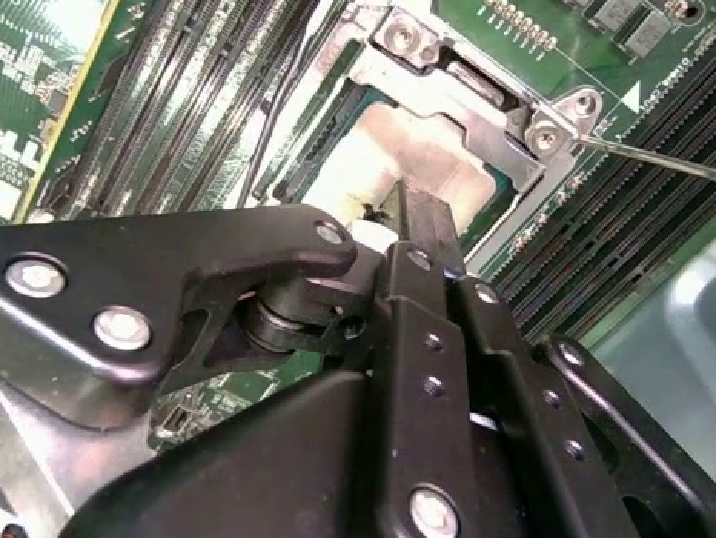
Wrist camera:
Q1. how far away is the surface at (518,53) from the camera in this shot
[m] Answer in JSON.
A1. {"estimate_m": 0.154}

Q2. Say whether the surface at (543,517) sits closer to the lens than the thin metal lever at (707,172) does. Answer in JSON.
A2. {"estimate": true}

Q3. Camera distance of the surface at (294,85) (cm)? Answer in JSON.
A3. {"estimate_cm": 15.7}

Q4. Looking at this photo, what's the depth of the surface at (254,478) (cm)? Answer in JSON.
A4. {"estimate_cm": 6.4}

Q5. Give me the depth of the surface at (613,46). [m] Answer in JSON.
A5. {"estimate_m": 0.153}

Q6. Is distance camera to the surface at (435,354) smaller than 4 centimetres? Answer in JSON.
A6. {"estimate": false}

